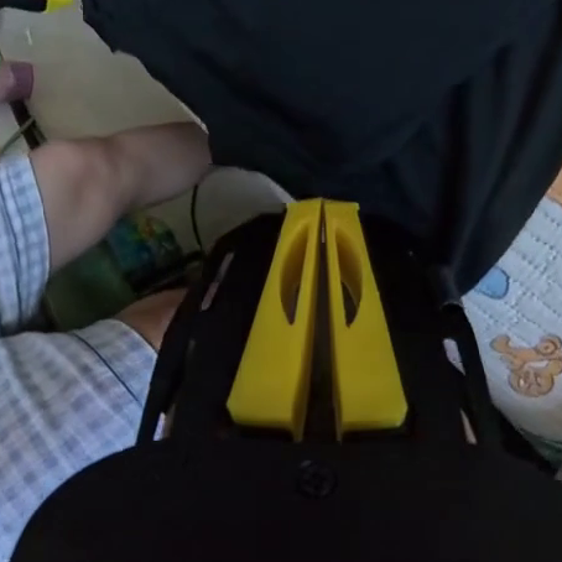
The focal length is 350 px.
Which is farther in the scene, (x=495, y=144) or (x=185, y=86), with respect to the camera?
(x=185, y=86)

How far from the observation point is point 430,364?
2.74 inches

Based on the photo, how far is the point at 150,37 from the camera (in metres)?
0.233

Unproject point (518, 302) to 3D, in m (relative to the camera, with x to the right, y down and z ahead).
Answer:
(0.127, 0.017, 0.163)

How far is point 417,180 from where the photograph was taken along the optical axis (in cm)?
17.0

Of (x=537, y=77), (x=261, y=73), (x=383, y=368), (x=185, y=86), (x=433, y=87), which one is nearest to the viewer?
(x=383, y=368)

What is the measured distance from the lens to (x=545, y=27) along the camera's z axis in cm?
10.1

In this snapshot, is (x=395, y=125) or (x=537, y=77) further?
(x=395, y=125)

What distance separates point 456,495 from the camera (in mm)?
46

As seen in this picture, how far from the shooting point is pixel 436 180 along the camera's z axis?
6.47 inches

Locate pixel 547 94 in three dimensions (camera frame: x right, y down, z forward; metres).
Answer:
(0.122, -0.080, 0.114)

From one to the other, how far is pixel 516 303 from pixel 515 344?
27mm

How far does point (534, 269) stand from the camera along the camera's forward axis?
15.2 centimetres

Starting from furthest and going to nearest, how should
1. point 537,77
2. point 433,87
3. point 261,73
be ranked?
point 261,73, point 433,87, point 537,77

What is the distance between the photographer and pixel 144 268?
0.857 meters

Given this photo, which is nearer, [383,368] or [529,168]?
[383,368]

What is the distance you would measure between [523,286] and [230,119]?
213mm

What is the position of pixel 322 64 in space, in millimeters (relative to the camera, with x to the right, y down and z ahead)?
(22, -121, 170)

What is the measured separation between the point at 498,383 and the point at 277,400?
0.192 m

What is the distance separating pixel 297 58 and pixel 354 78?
39mm

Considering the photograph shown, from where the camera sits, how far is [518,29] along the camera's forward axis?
0.109m

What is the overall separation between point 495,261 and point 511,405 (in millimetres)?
112

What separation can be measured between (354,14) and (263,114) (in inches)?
3.35
